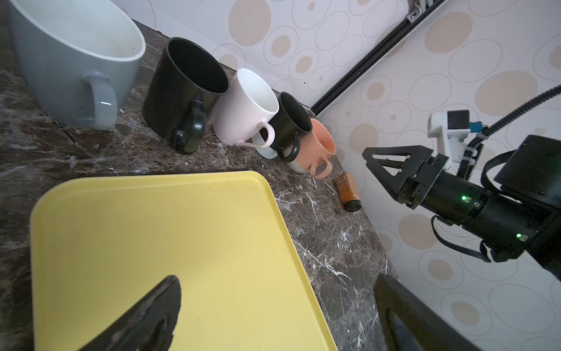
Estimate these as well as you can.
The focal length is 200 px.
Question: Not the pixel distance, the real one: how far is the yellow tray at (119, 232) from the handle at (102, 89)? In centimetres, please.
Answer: 11.9

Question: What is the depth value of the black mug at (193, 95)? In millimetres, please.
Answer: 225

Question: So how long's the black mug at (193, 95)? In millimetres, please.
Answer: 123

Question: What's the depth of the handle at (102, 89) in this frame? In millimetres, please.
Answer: 150

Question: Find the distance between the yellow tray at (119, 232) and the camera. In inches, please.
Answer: 7.4

